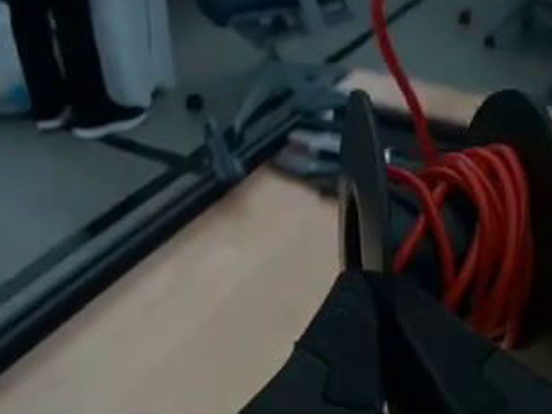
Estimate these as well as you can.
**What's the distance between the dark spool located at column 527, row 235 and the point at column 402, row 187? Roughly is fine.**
30 mm

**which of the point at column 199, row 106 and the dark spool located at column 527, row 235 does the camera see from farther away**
the point at column 199, row 106

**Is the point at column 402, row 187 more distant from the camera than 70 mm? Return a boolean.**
true

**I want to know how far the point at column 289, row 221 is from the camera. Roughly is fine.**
497 mm

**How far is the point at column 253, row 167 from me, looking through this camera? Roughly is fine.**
559 mm

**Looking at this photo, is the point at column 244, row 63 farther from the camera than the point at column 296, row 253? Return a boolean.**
true

